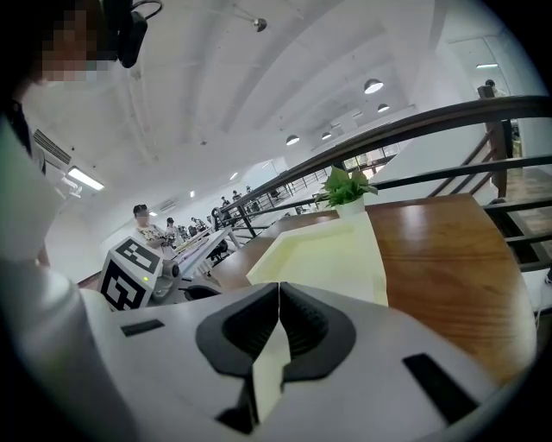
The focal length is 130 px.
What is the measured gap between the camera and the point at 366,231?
0.266 meters

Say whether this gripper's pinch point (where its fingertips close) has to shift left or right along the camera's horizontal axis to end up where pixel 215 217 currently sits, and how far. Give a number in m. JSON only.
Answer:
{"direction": "left", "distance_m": 1.169}

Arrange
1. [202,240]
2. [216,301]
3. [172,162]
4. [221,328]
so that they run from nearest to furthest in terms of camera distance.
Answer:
1. [221,328]
2. [216,301]
3. [202,240]
4. [172,162]

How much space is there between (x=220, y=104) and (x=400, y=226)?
4.091 metres

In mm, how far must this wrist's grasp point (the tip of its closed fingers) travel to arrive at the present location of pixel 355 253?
275

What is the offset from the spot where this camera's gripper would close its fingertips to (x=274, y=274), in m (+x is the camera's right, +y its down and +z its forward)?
(-0.005, 0.115, 0.267)

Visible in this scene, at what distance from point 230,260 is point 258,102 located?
4.267m

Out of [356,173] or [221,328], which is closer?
[221,328]

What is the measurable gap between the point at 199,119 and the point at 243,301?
4221mm

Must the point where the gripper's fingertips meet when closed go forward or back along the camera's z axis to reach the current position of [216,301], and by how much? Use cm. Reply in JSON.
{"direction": "back", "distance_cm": 3.9}

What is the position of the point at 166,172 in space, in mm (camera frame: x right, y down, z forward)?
(-3476, -1443, 3166)

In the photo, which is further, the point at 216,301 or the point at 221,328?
the point at 216,301

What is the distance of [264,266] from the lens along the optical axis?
0.366 metres

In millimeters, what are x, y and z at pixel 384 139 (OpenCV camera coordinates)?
(390, -295, 360)

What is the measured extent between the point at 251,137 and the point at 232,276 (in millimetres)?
4933

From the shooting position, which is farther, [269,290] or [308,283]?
[308,283]

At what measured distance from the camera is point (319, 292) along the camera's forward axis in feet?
0.262

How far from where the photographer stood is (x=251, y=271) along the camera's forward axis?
0.349m

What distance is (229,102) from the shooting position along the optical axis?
2.587 metres

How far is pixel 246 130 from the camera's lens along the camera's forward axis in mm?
3987

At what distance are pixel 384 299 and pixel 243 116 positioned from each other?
4.734 metres

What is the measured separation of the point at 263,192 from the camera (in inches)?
43.20

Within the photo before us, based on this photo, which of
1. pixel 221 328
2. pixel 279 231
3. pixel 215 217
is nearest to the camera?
pixel 221 328

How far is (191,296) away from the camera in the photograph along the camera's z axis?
0.146m

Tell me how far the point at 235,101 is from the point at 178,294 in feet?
13.700

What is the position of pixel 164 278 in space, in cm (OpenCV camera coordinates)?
(-15.1, 7.9, 13.1)

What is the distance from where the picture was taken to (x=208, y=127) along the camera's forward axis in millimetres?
3068
